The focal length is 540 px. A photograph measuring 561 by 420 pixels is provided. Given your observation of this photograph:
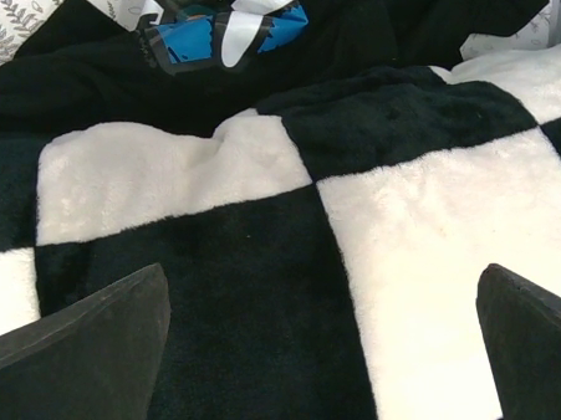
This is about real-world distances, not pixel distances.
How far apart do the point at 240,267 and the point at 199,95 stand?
0.153 metres

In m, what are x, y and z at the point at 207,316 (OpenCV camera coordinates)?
(-0.035, 0.051, 0.262)

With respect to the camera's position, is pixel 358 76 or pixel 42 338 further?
pixel 358 76

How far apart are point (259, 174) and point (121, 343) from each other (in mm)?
177

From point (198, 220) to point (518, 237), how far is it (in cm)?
17.1

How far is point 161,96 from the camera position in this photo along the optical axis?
0.359 metres

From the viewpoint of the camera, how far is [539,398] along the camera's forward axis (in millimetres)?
102

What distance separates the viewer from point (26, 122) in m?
0.346

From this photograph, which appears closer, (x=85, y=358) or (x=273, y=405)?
(x=85, y=358)

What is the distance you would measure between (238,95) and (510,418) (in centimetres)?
30.8

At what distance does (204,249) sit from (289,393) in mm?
81

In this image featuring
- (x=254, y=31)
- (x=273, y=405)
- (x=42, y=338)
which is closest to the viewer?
(x=42, y=338)

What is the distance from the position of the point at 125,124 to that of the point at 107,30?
129 millimetres

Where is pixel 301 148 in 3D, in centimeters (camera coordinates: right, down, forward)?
(1.2, -3.4, 29.7)

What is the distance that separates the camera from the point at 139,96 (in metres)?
0.354

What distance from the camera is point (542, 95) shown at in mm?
330

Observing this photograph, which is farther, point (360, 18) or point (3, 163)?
point (360, 18)

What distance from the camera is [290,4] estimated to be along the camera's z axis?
0.381 metres

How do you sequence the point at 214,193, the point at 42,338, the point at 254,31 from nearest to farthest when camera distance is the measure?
the point at 42,338
the point at 214,193
the point at 254,31

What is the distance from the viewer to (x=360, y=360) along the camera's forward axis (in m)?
0.265

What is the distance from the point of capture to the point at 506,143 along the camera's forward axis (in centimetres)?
30.6

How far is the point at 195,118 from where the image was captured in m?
0.377

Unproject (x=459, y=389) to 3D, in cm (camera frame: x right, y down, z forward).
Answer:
(9.4, 9.4, 27.4)
